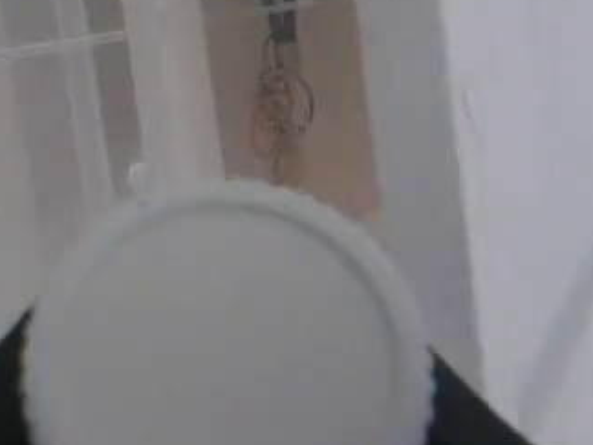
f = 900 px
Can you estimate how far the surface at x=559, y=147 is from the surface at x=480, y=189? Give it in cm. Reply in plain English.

Roughly 8.4 cm in a straight line.

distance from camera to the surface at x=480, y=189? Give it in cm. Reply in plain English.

19.3 cm, roughly.

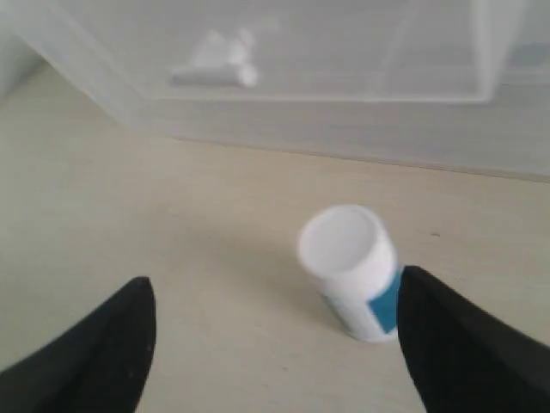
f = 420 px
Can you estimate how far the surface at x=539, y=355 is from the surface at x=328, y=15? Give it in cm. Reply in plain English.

Roughly 20.0 cm in a straight line.

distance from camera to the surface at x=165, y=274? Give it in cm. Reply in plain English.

29.5 cm, roughly.

